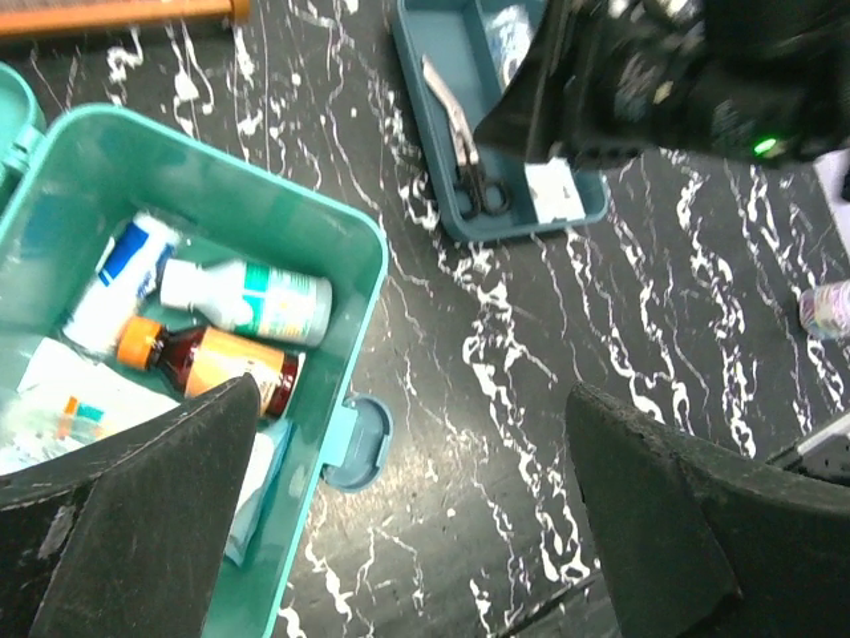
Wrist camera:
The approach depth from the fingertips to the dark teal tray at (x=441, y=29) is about 0.401 m.
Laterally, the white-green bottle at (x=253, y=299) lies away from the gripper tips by 0.096 m to the left.
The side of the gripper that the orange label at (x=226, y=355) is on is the left.
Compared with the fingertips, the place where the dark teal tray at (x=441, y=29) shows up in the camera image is higher.
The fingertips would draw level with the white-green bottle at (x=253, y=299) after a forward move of 0.128 m.
